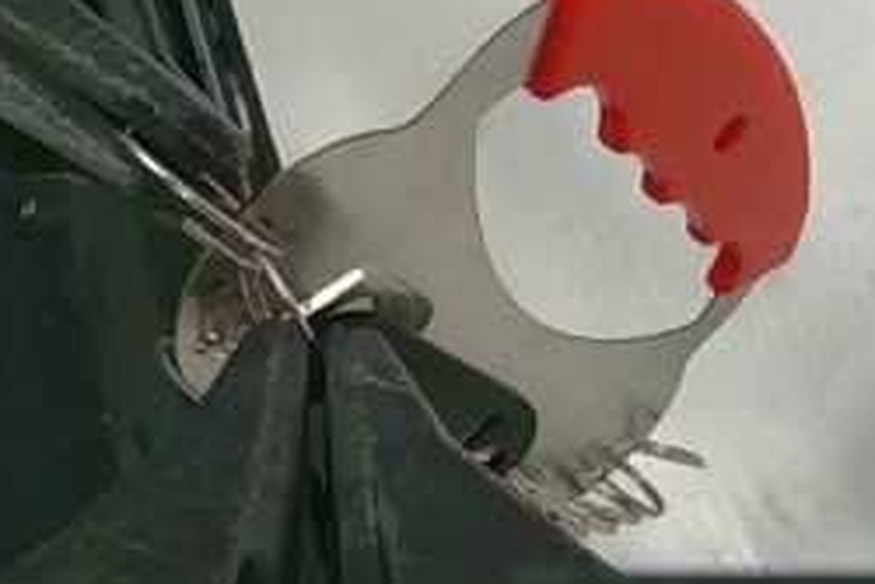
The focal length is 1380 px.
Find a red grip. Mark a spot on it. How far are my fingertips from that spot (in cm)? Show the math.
Where the fingertips would meet: pixel (315, 354), depth: about 14.9 cm
Red grip: pixel (687, 78), depth: about 19.1 cm
Forward = object depth - fingertip depth = 19.1 - 14.9 = 4.2 cm
Right of the fingertips: about 5.1 cm
Down from the fingertips: about -3.3 cm
Straight-line distance = sqrt(forward^2 + right^2 + down^2) = sqrt(4.2^2 + 5.1^2 + (-3.3)^2) = 7.4 cm
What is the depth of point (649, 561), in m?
0.336
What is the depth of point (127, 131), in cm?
15.7
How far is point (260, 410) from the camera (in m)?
0.113
